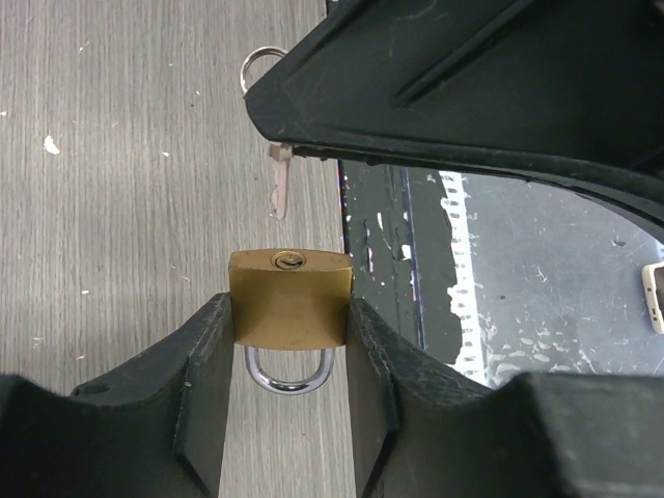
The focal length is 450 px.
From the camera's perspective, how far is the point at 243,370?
10.80 inches

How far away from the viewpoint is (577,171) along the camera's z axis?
0.087 m

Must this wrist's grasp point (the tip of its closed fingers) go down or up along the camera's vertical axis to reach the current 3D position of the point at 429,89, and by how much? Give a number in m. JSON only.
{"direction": "up", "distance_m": 0.052}

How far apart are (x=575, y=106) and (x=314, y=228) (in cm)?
23.9

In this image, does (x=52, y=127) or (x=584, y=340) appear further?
(x=584, y=340)

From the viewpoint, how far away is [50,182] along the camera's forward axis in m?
0.232

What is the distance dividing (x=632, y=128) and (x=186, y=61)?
270mm

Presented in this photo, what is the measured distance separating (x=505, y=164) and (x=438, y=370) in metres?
0.043

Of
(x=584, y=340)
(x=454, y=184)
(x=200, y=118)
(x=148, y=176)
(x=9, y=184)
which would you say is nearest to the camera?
(x=9, y=184)

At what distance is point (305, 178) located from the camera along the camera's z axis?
1.057 feet

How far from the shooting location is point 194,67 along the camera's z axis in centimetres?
28.9

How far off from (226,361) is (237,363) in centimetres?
15.8

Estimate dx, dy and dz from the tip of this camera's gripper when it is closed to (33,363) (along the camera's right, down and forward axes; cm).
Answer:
(-13.6, 4.0, 6.6)

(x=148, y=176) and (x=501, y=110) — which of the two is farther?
(x=148, y=176)

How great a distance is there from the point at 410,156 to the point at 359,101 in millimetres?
16

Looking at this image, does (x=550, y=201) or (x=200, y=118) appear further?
(x=550, y=201)

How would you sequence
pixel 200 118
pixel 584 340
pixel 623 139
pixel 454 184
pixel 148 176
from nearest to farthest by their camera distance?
1. pixel 623 139
2. pixel 148 176
3. pixel 200 118
4. pixel 454 184
5. pixel 584 340

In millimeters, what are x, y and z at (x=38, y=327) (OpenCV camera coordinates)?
(-151, 40, 218)

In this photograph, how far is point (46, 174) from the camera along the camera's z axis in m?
0.231

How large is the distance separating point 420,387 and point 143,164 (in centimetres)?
23.7

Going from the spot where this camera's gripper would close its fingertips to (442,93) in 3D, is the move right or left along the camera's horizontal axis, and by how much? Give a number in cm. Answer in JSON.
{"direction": "right", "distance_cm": 3.8}

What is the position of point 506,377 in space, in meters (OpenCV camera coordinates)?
(0.149, 0.110, 0.398)

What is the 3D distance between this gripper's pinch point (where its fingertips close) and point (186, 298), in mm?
135

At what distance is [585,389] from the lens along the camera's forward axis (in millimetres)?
36

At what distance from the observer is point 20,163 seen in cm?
22.5

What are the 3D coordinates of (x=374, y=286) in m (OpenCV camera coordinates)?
(0.031, 0.028, 0.340)

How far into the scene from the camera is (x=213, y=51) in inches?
11.75
